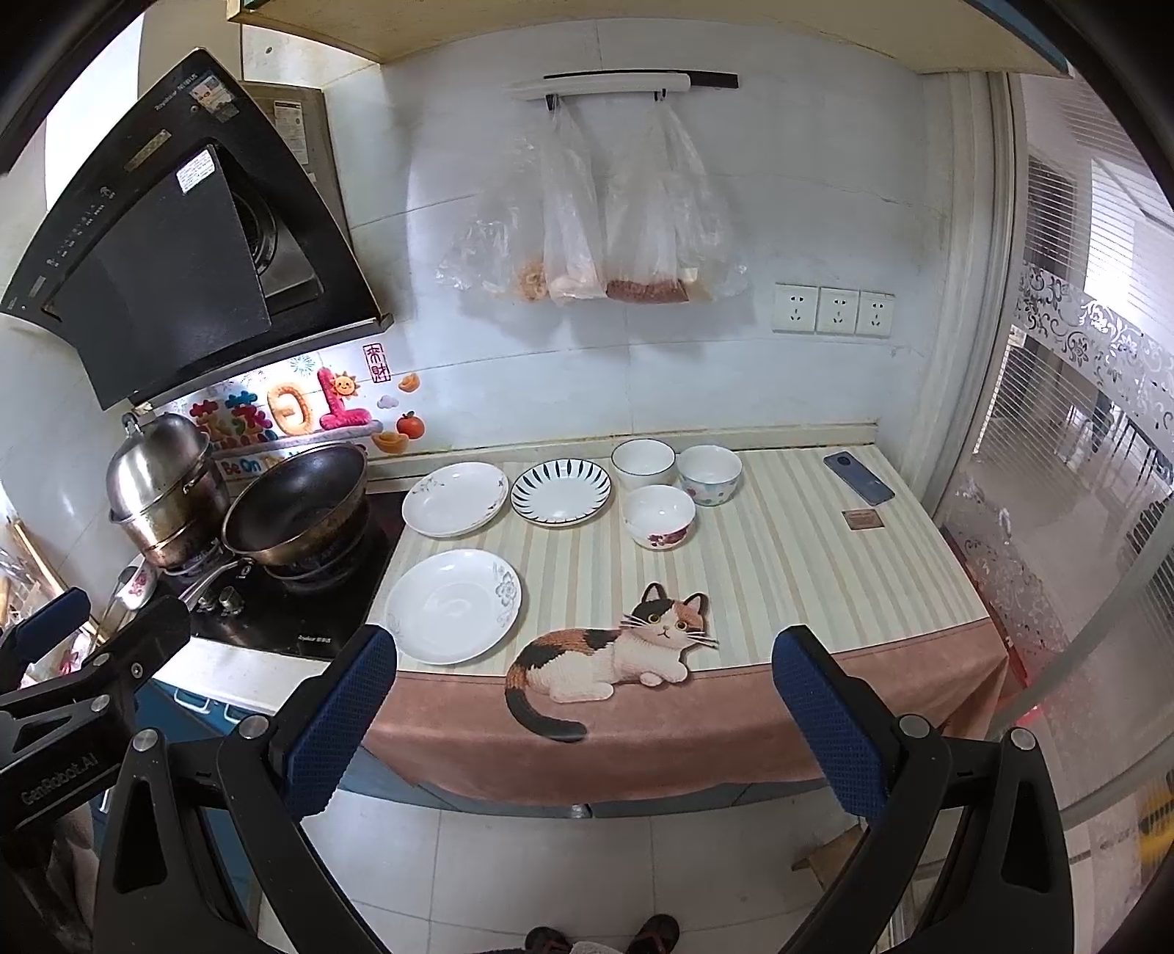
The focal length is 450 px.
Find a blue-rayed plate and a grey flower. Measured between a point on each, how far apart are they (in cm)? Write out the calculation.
Blue-rayed plate: at (560, 490), depth ≈ 84.0 cm
Grey flower: at (506, 588), depth ≈ 65.1 cm
Difference in the image plane ≈ 16.3 cm
Depth difference = 84.0 − 65.1 = 18.9 cm
Straight-line distance = √(difference in the image plane² + depth difference²) = √(16.3² + 18.9²) = 25.0 cm
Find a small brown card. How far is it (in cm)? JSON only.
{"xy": [861, 519], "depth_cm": 69.2}
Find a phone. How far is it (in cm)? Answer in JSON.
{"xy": [857, 475], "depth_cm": 77.5}
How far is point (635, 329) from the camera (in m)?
0.742
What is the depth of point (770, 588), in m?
0.614
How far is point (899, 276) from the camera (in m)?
0.622
